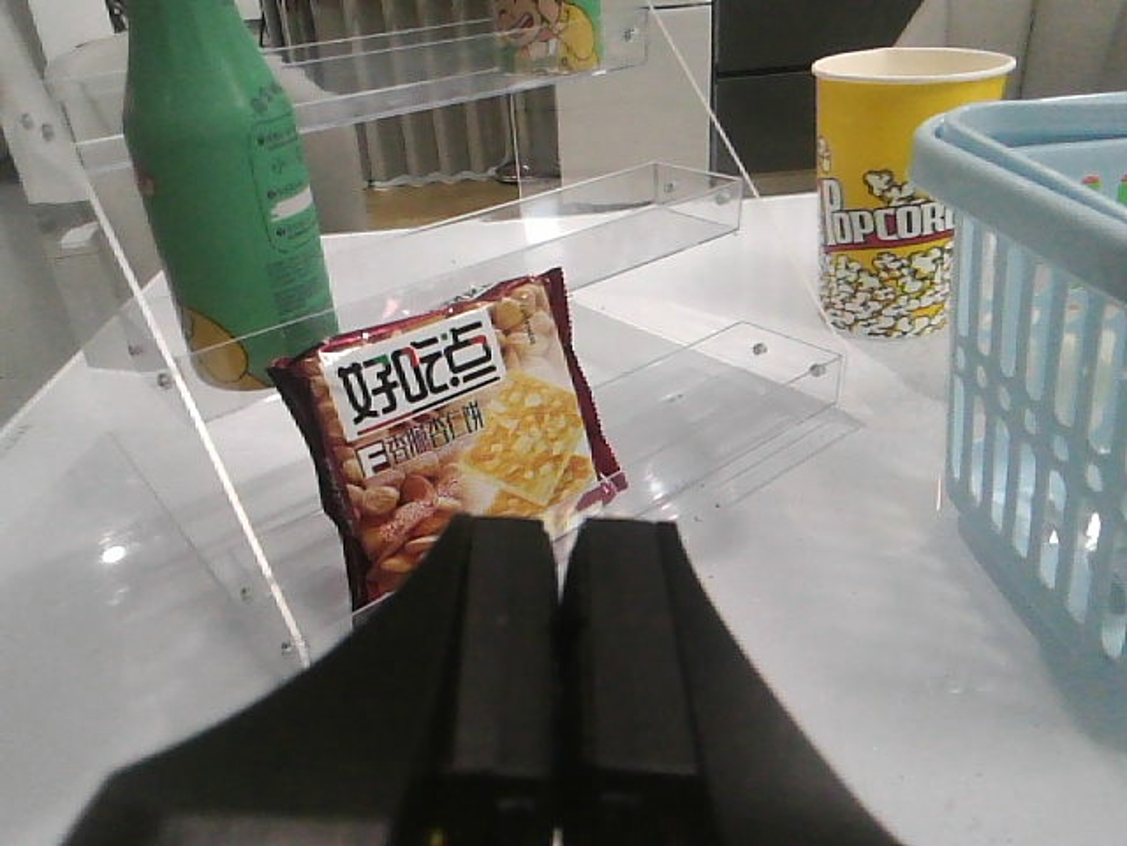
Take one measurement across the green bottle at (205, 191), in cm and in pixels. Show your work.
True size: about 6.5 cm
Endpoints: (144, 208), (308, 165)
Apparent size = sqrt((308 - 144)^2 + (208 - 165)^2) = 170 px
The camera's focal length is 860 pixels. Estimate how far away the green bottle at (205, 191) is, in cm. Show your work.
Distance from the camera = focal length * true size / apparent size = 860 * 6.5 / 170 = 32.9 cm
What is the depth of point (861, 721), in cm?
32.0
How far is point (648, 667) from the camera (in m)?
0.083
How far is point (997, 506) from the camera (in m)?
0.368
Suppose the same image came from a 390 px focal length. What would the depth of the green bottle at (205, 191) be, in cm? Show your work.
Distance from the camera = focal length * true size / apparent size = 390 * 6.5 / 170 = 14.9 cm
